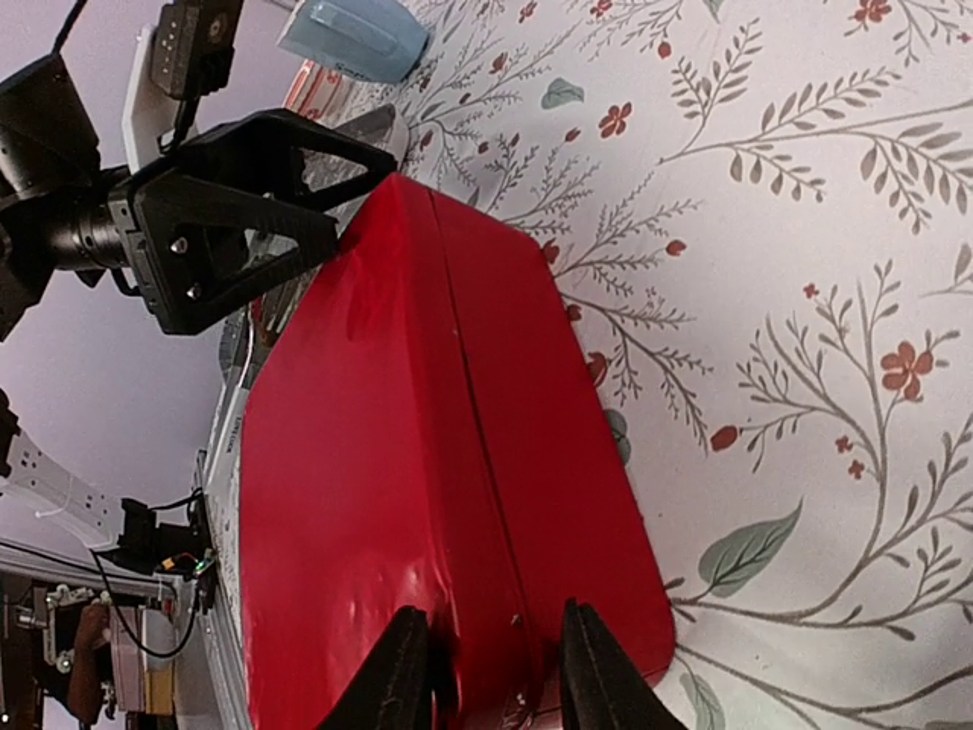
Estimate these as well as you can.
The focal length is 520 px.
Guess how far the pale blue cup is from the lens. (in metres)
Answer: Roughly 0.331 m
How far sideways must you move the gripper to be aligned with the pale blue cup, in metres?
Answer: 0.092 m to the left
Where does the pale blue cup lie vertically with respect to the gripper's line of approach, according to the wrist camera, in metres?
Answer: 0.167 m up
